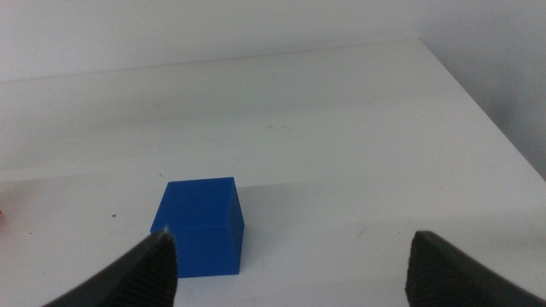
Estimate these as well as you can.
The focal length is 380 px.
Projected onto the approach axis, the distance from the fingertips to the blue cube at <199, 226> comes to 11.6 centimeters.
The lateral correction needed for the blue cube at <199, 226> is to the left.
